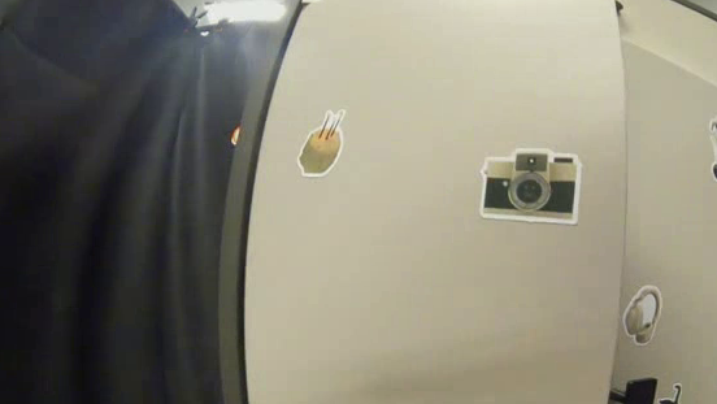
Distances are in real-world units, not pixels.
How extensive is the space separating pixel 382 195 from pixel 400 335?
7.3 cm

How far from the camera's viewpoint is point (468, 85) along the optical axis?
18.3 cm

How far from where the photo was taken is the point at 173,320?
727mm

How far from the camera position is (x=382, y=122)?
20.1cm

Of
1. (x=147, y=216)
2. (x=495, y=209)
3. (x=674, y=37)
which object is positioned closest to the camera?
(x=495, y=209)

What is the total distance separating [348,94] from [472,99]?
6.7 centimetres

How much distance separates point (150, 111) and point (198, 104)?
12.0cm

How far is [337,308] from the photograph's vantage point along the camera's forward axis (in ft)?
0.632

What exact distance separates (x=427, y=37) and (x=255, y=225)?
145mm

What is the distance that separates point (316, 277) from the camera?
0.202 meters

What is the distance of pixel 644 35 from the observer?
0.341 metres

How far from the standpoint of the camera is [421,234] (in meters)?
0.178

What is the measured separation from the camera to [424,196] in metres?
0.182

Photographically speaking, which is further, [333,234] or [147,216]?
[147,216]

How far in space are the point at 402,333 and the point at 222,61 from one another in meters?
0.891

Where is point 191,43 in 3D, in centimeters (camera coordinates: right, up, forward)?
(-41.5, 43.4, 86.6)

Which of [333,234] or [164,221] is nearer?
[333,234]

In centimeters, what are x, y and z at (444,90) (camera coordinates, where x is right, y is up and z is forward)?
(3.7, 6.1, 18.9)

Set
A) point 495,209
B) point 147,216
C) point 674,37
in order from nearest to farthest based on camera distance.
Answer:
point 495,209
point 674,37
point 147,216

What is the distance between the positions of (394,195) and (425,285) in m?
0.048

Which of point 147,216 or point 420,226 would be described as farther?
point 147,216

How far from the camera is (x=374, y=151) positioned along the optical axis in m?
0.200

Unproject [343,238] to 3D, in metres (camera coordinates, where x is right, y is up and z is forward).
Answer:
(-0.007, -0.019, 0.198)
